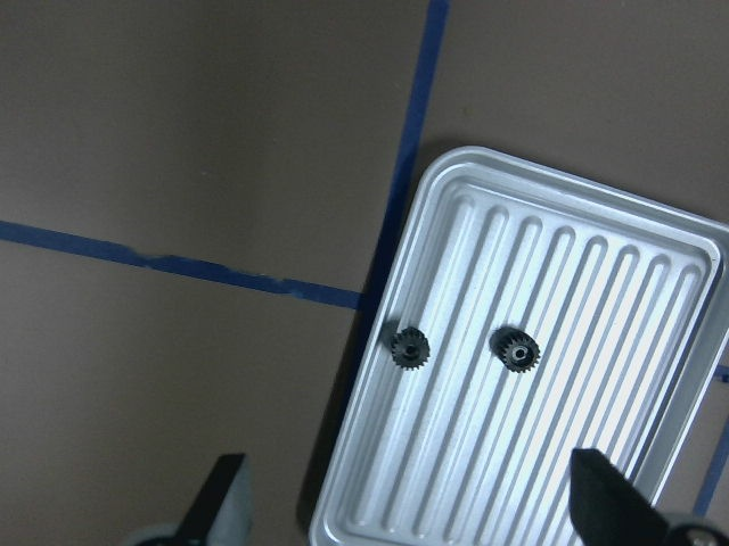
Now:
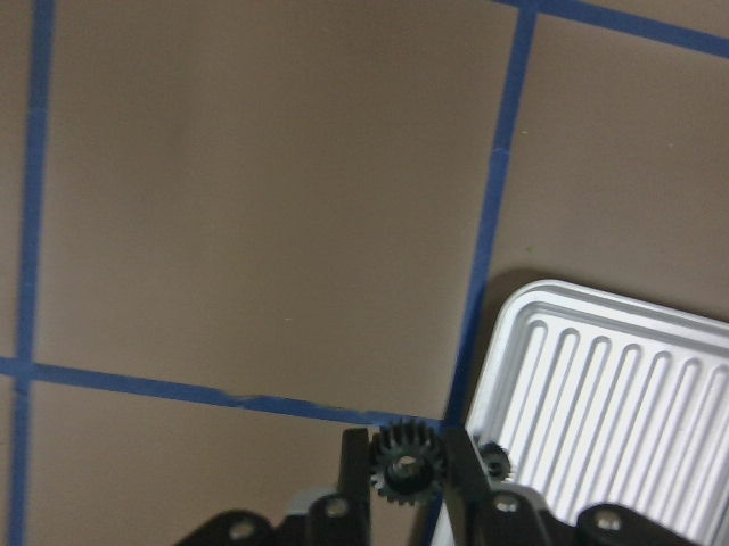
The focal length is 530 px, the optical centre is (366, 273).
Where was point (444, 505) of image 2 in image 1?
on the gripper
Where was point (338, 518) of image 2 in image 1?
on the gripper
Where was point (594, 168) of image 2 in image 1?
out of view
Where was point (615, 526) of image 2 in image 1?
on the gripper
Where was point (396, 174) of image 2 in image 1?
out of view
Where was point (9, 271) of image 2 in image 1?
out of view
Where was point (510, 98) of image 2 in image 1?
out of view
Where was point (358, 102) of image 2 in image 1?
out of view
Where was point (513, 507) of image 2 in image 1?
on the gripper
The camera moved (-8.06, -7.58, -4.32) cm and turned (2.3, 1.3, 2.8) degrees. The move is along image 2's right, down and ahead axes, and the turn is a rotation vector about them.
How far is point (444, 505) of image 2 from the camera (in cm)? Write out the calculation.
In image 1: it moves with the camera, so can't triangulate
Estimated depth ≈ 11.4 cm
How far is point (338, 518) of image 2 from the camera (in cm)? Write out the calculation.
In image 1: it moves with the camera, so can't triangulate
Estimated depth ≈ 11.1 cm
